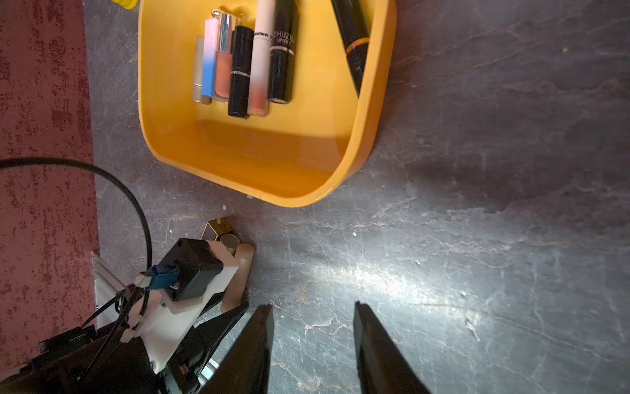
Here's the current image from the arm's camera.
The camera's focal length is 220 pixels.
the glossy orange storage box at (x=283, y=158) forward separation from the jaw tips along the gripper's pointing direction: 15 centimeters
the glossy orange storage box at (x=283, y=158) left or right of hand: left
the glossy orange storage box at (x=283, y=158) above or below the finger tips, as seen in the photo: above
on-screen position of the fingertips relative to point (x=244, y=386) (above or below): above
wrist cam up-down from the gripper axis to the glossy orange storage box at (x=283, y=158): up: 2 centimeters
